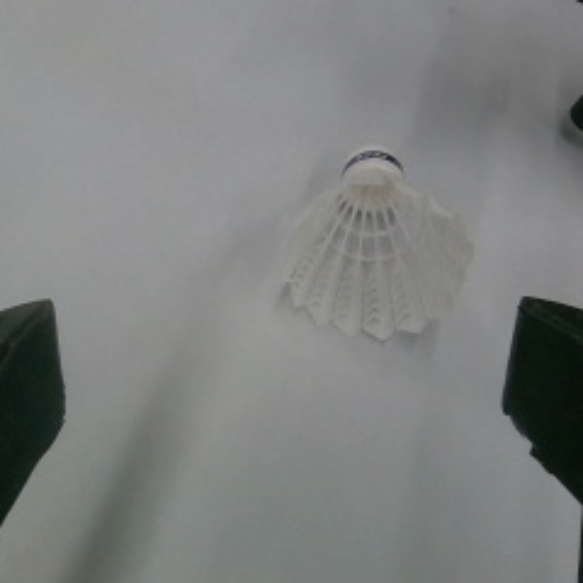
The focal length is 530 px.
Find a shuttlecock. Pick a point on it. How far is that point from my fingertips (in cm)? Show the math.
Where the fingertips would meet: at (276, 327), depth: about 11.4 cm
Shuttlecock: at (372, 251), depth: about 22.1 cm
Ahead = object depth - fingertip depth = 22.1 - 11.4 = 10.7 cm
Right of the fingertips: about 5.0 cm
Down from the fingertips: about -2.5 cm
Straight-line distance = sqrt(ahead^2 + right^2 + down^2) = sqrt(10.7^2 + 5.0^2 + (-2.5)^2) = 12.1 cm
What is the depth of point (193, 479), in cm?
16.1
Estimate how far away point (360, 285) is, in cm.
21.1
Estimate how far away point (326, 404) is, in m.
0.182
